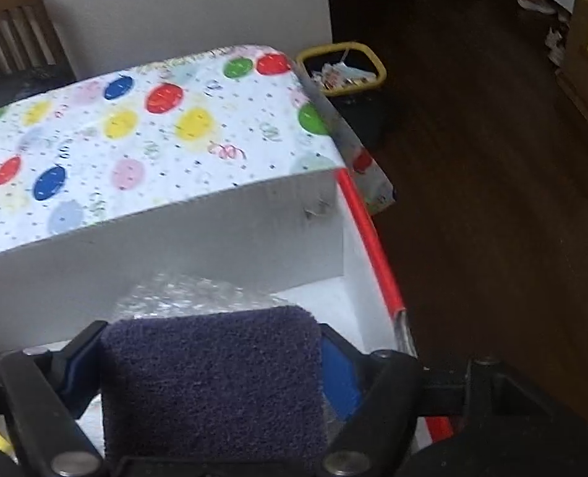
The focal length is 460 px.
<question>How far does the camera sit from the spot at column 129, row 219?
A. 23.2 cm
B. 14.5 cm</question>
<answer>A</answer>
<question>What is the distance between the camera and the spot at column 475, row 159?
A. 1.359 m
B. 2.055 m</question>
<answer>A</answer>
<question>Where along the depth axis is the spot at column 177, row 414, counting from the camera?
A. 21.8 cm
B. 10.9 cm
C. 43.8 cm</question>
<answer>B</answer>
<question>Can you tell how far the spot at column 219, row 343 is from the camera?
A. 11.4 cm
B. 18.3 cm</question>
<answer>A</answer>
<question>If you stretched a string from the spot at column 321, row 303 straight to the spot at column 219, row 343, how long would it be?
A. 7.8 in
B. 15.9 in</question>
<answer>A</answer>
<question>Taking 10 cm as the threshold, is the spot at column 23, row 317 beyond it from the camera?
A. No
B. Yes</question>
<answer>B</answer>
